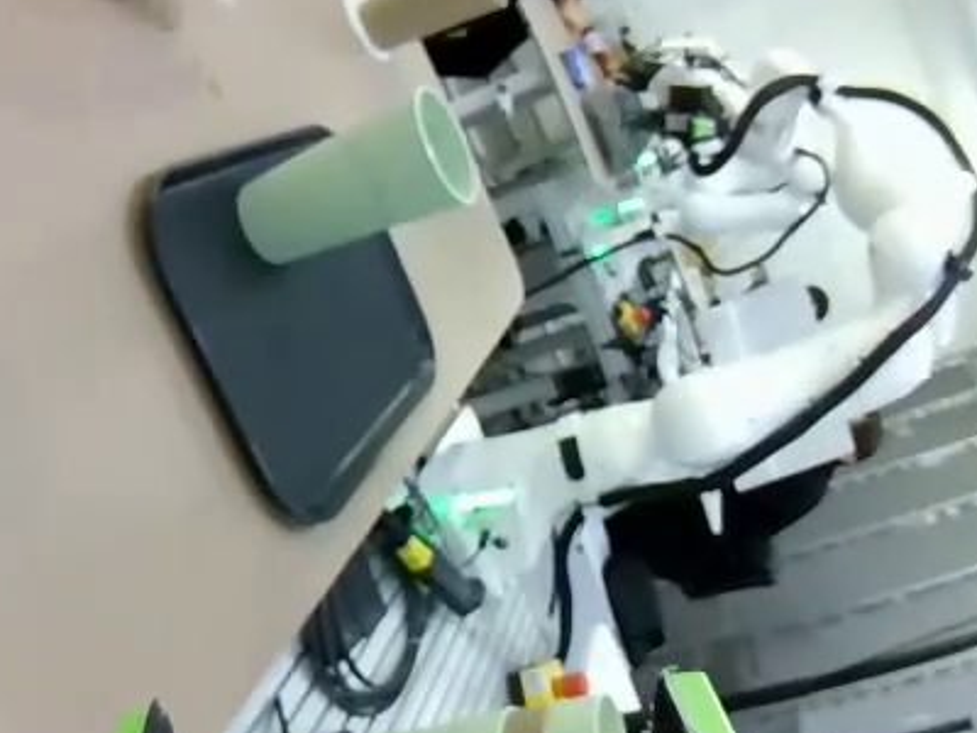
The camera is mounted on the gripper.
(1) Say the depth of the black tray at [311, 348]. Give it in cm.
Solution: ~67.7 cm.
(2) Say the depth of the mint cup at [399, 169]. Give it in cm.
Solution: ~56.6 cm.
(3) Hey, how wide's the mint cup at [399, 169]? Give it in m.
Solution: ~0.072 m.
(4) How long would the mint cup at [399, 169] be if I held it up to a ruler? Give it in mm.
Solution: ~174 mm.
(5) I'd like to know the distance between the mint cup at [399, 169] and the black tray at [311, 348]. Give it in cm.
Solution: ~16.9 cm.
